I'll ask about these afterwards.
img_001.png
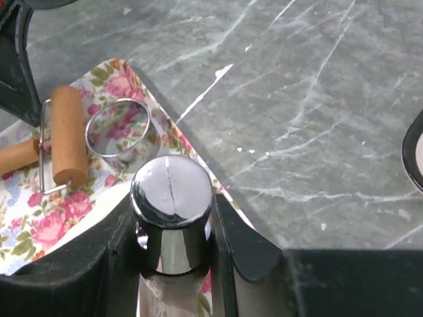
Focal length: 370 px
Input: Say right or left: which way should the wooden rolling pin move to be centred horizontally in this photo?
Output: right
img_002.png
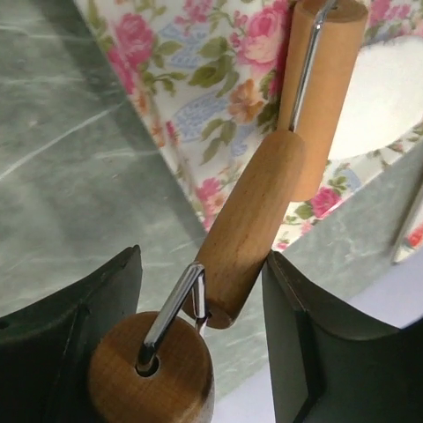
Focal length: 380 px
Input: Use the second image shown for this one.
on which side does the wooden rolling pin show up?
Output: right
